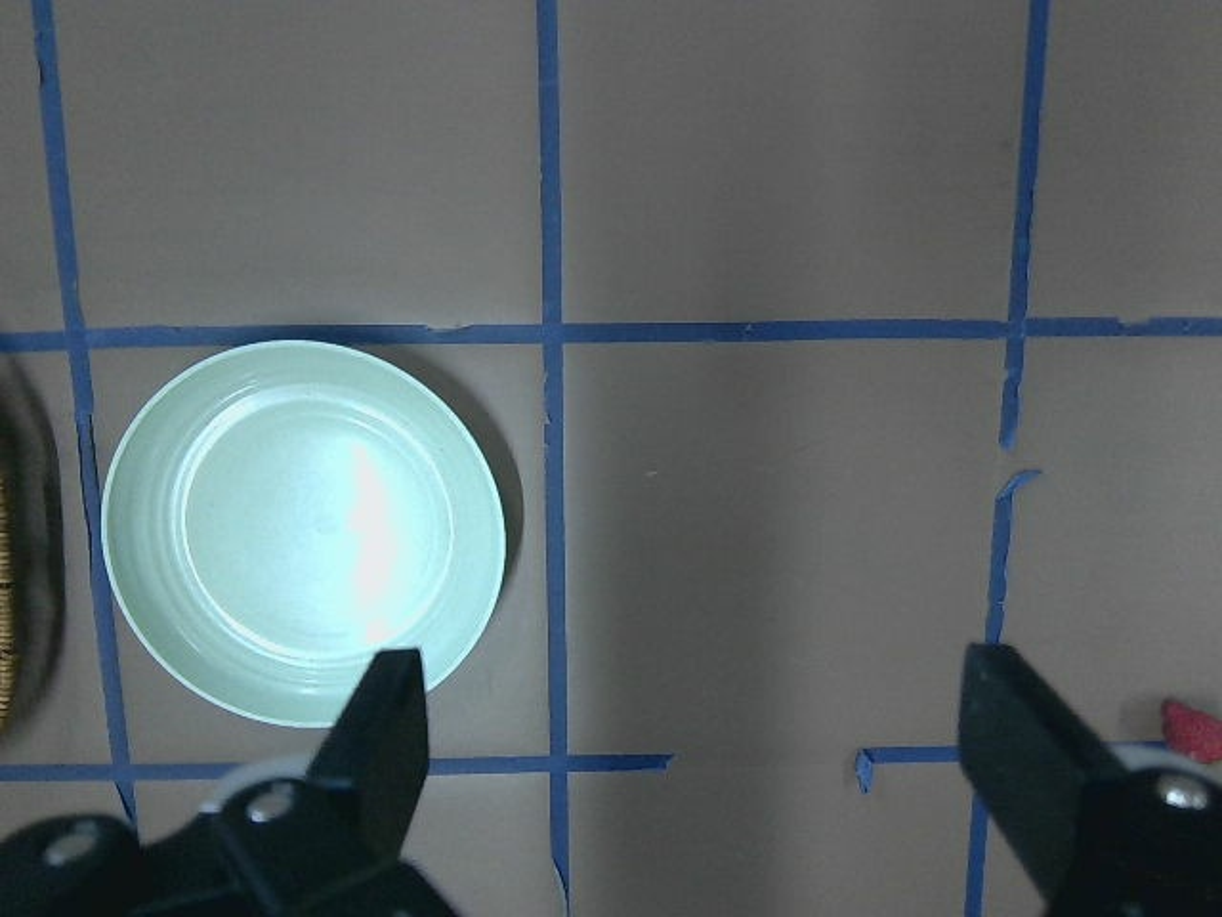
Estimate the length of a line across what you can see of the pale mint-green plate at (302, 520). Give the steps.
Actual span ≈ 19.8 cm
Edge pixels: (117, 596), (485, 462)
Span in the image = √((485 - 117)² + (596 - 462)²) = 392 px
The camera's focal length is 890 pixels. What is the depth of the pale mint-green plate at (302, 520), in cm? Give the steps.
Distance from the camera = focal length · actual span / span in the image = 890 · 19.8 / 392 = 45.0 cm
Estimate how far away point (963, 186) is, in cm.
45.4
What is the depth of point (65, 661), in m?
0.479
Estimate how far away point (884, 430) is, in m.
0.473
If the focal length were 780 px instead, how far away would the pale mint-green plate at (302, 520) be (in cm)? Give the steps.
Distance from the camera = focal length · actual span / span in the image = 780 · 19.8 / 392 = 39.4 cm
